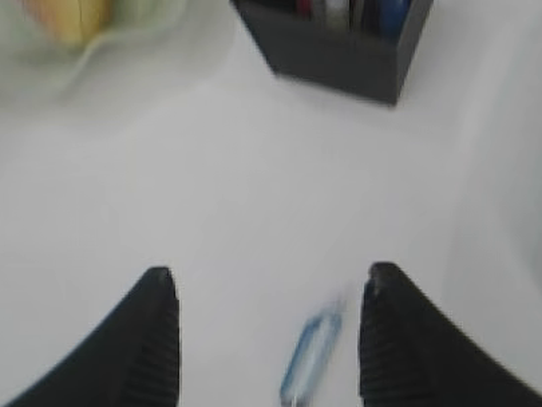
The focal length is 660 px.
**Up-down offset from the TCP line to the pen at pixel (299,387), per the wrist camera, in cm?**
down by 17.1 cm

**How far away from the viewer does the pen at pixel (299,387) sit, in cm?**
32.6 cm

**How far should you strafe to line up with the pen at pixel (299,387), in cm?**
right by 1.8 cm

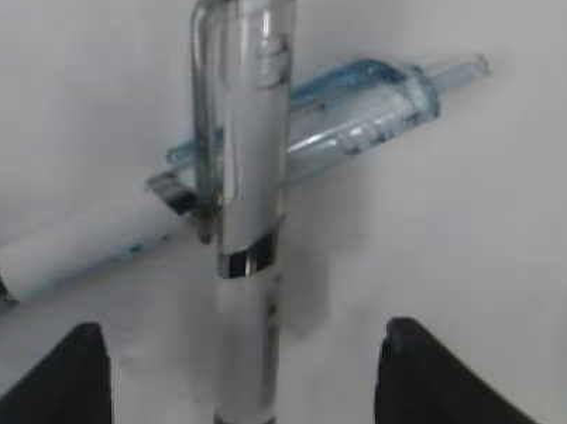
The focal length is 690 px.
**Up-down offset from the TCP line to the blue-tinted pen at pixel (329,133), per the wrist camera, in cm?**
up by 3.1 cm

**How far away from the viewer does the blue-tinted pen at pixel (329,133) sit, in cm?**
12.7 cm

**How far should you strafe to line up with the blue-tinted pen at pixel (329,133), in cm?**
right by 1.6 cm

